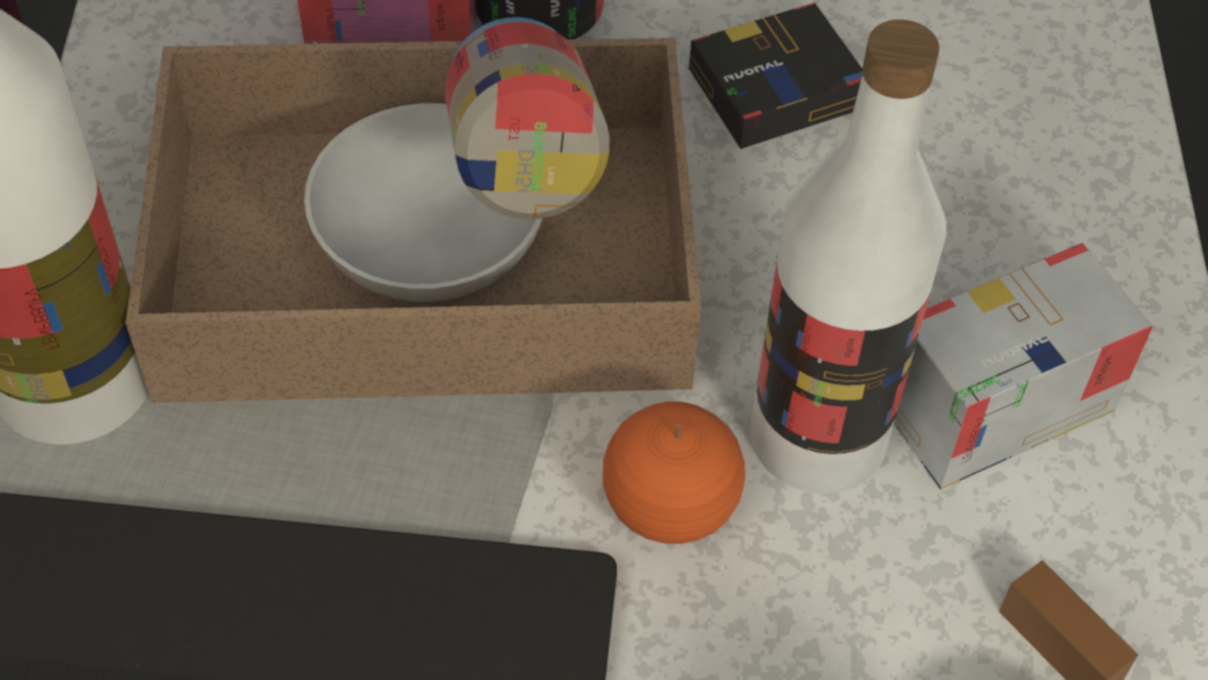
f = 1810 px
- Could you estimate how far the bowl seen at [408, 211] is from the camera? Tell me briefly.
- Looking through the camera, the bowl seen at [408, 211] is about 107.8 centimetres away.
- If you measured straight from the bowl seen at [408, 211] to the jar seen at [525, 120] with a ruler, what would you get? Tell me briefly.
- distance from the bowl seen at [408, 211] to the jar seen at [525, 120] is roughly 17.1 centimetres
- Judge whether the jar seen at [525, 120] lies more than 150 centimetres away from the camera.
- no
